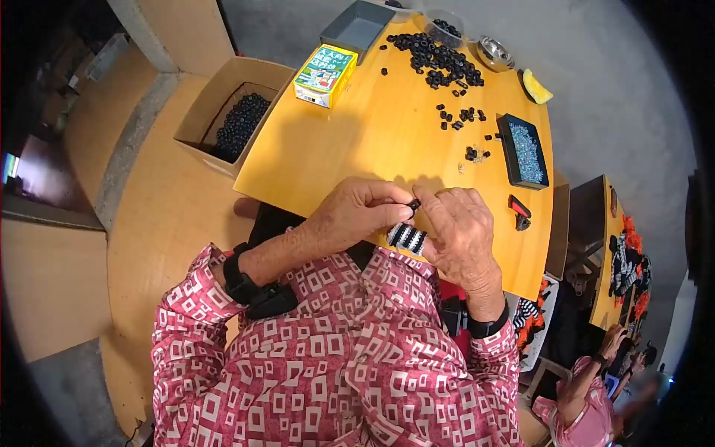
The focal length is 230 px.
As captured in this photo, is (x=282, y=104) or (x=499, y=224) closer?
(x=282, y=104)

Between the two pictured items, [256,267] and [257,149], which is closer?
[256,267]

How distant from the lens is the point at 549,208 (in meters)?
0.373

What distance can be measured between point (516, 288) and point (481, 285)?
190 mm

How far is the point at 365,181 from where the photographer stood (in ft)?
0.770

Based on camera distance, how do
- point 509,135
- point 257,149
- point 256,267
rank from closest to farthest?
point 256,267
point 257,149
point 509,135

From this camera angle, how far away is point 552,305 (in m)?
0.620

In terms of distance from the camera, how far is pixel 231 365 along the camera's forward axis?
169mm

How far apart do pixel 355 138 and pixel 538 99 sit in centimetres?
52.6

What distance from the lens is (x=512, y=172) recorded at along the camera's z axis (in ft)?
1.139

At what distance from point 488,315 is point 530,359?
788mm

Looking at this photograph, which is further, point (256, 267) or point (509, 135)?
point (509, 135)

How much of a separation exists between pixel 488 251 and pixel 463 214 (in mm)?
58

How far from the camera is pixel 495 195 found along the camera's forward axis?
13.95 inches

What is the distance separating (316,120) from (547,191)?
1.673ft

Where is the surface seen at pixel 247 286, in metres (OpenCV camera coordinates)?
(-0.115, 0.065, 0.225)

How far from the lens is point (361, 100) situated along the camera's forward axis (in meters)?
0.330

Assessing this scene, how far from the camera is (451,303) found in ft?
0.964

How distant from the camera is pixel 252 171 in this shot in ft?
0.950

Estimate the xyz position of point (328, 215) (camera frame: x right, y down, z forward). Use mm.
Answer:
(-24, -11, 225)

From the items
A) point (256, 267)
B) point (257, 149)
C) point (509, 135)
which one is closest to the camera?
point (256, 267)

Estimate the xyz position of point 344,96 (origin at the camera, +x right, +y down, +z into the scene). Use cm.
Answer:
(-1.3, -20.9, 32.5)

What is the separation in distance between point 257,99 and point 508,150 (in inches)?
34.38
